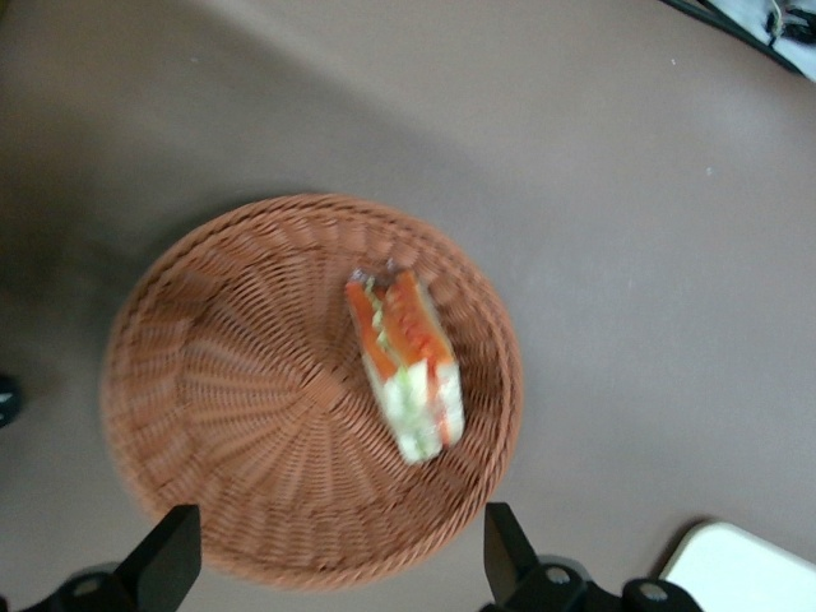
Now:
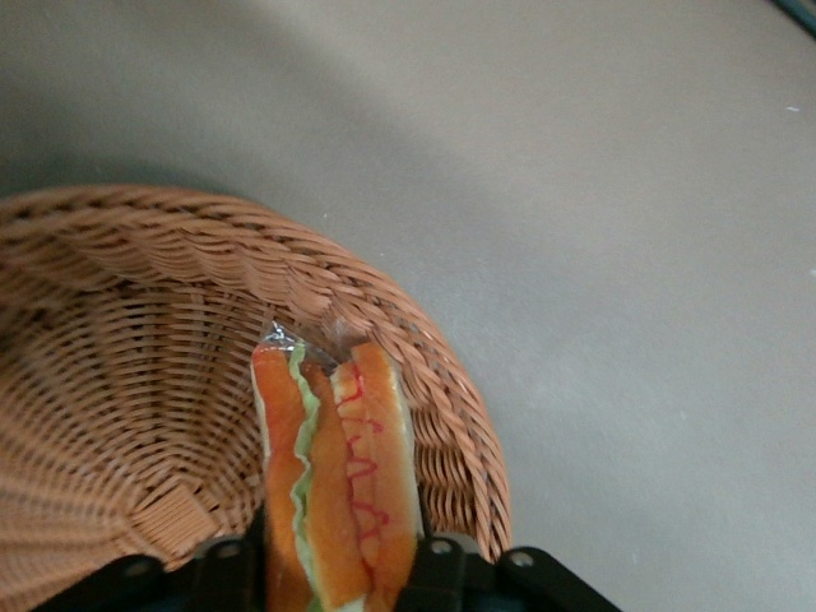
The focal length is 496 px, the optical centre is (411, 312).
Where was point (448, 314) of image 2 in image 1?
[463, 241]
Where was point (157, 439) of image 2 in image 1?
[304, 343]
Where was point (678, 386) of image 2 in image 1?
[623, 264]
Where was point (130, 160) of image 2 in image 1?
[254, 181]
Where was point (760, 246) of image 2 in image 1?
[666, 159]
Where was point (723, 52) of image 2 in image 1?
[618, 32]
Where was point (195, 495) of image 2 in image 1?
[332, 373]
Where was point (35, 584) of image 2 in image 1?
[251, 438]
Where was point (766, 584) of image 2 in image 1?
[704, 386]
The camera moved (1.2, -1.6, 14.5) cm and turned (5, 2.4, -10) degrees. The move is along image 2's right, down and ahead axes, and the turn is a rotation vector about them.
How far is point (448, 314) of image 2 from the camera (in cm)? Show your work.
Same point in image 1: (463, 241)
Lens distortion: small
With the camera's turn undone = (463, 241) rotated by (-5, -2.4, 10) degrees = (449, 293)
Disparity in y = 293 - 314 = -21 px
Pixels from centre = 293 - 312 = -19 px
Depth = (focal length × move down - pixels from centre × move ahead) / disparity = (496 × (-1.6) - (-19) × 14.5) / (-21) = (-793.6 - (-275.5)) / (-21) = -518.1 / (-21) = 24.7 cm
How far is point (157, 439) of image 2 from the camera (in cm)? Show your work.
Same point in image 1: (304, 343)
Lens distortion: small
With the camera's turn undone = (304, 343) rotated by (-5, -2.4, 10) degrees = (274, 366)
Disparity in x = 274 - 157 = 117 px
Pixels from centre = 274 - 411 = -137 px
Depth = (focal length × move right - pixels from centre × move ahead) / disparity = (496 × 1.2 - (-137) × 14.5) / 117 = (595.2 - (-1986.5)) / 117 = 2581.7 / 117 = 22.1 cm
